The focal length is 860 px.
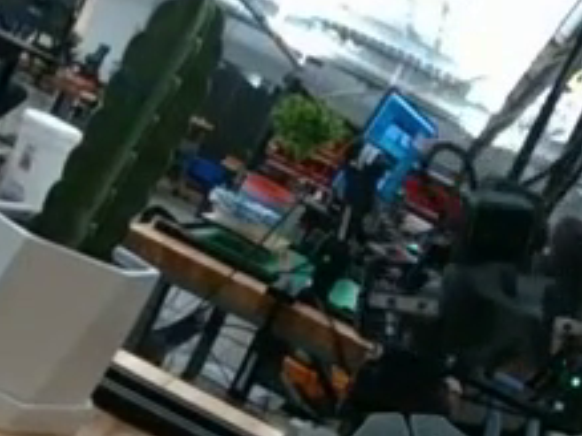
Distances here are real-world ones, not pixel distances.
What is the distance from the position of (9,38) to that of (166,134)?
519.9cm

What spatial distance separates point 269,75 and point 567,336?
4.812 m

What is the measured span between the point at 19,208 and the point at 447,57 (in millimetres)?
4643

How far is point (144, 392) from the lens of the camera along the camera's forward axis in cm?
78.3

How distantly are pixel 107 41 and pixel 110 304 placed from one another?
5057 millimetres

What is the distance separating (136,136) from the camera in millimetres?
653

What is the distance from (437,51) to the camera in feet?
16.722

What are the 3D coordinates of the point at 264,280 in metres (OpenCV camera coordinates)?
(-0.054, 0.135, 1.836)

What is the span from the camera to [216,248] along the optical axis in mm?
1982

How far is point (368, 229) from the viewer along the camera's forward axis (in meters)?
2.002

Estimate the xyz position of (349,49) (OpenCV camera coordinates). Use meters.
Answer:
(0.354, -0.984, 5.191)

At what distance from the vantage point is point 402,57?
5.121 metres

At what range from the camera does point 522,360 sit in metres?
0.567

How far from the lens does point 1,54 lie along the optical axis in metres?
5.520

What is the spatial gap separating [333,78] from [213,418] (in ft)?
14.958

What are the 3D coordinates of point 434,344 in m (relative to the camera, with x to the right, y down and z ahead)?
(0.098, 0.086, 0.574)

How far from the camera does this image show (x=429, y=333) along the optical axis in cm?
57.6

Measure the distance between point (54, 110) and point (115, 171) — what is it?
200.00 inches
